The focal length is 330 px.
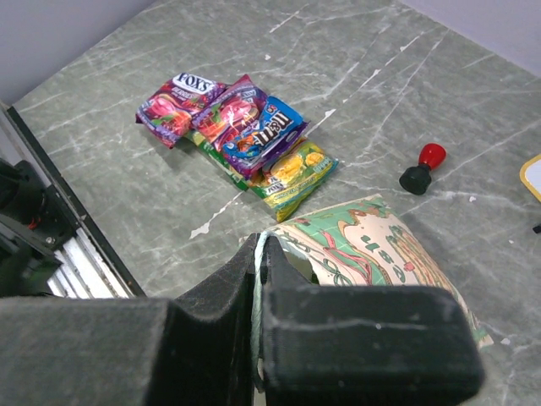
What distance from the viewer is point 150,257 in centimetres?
51.9

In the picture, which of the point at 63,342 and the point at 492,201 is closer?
the point at 63,342

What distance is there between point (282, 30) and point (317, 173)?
1.115 ft

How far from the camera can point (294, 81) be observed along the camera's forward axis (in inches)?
24.03

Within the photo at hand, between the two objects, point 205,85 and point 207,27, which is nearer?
point 205,85

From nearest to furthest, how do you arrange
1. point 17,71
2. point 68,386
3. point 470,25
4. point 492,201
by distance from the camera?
point 68,386 < point 492,201 < point 470,25 < point 17,71

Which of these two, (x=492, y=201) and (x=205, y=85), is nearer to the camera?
(x=492, y=201)

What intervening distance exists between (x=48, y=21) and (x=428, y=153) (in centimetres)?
76.4

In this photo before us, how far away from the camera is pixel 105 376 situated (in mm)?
32

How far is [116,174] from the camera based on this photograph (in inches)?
23.05

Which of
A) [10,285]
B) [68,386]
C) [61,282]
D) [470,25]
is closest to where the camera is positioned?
[68,386]

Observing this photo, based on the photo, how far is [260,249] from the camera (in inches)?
5.08

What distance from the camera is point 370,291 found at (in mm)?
40

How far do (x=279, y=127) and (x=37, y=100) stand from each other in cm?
54.2

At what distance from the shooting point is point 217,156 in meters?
0.534

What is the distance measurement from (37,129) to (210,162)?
0.375 meters

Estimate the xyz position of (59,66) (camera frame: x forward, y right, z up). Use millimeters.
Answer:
(729, -482, 298)

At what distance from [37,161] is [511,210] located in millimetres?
806

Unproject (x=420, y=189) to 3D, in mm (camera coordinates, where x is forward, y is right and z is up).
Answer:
(480, 208, 17)

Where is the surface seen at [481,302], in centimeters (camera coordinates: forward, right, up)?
(43.6, 27.1, -13.5)

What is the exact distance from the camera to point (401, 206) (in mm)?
497

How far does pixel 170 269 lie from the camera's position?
508 millimetres

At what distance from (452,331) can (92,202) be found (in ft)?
2.073
